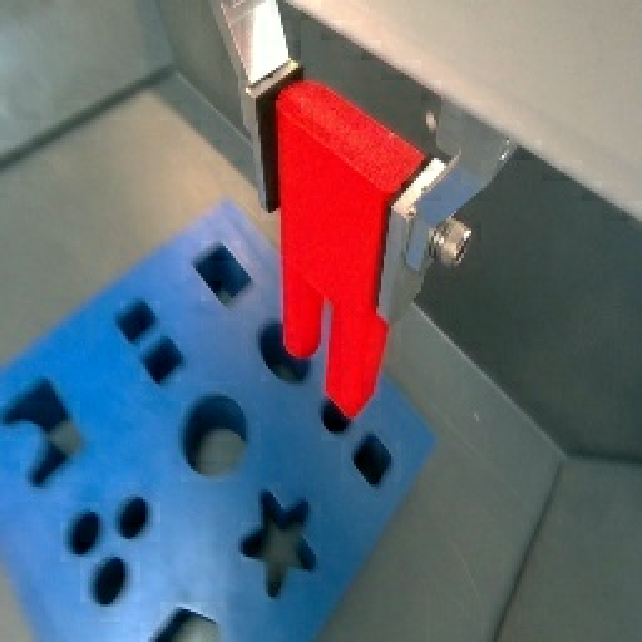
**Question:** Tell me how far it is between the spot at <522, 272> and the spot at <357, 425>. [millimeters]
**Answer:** Approximately 163 millimeters.

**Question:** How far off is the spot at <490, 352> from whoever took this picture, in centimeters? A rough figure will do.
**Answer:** Approximately 35 centimeters.

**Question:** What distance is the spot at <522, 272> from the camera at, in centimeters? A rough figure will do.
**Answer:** Approximately 31 centimeters.

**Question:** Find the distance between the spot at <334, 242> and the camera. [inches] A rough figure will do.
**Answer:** Approximately 5 inches.

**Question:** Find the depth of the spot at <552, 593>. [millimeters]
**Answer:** Approximately 265 millimeters.

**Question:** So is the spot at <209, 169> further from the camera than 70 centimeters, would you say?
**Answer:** No.

